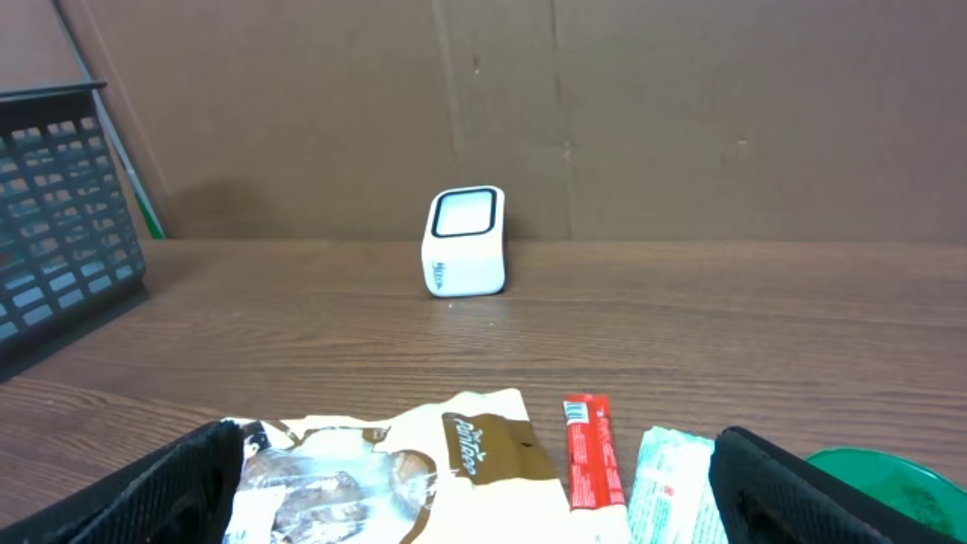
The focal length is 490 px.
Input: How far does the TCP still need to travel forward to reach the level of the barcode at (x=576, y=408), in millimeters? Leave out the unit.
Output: 205
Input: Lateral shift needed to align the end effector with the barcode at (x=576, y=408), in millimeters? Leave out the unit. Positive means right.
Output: 68
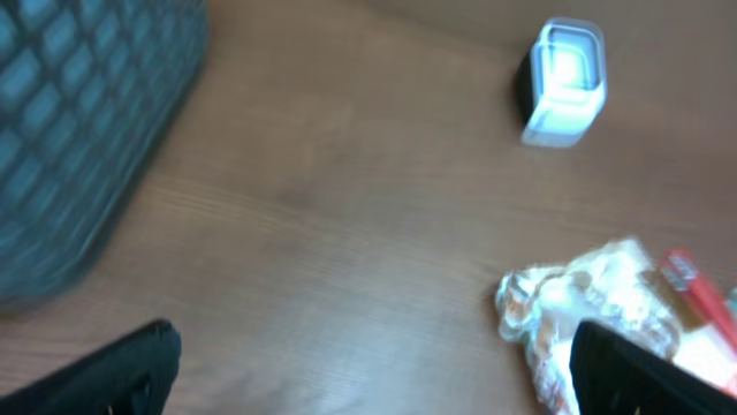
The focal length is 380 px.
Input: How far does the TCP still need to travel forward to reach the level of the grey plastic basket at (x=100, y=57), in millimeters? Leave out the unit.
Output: 197
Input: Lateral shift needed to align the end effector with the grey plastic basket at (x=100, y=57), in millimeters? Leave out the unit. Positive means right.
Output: -181
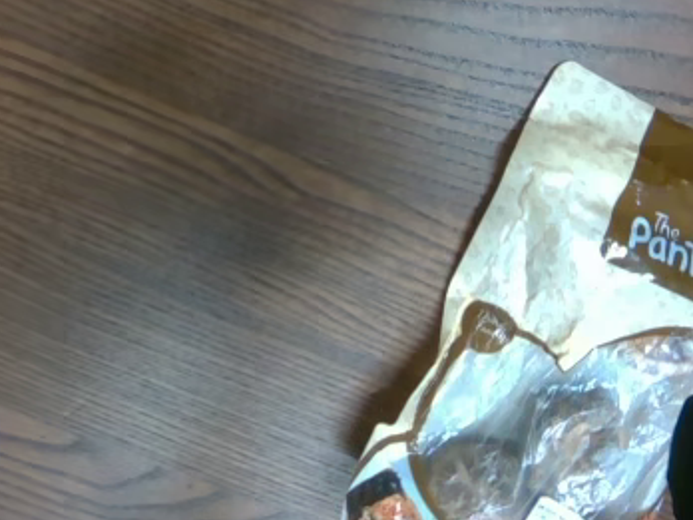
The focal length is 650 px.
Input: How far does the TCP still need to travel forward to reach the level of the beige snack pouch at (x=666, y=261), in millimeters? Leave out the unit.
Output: 139
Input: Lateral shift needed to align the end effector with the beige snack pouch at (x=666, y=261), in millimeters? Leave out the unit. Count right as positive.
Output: 130
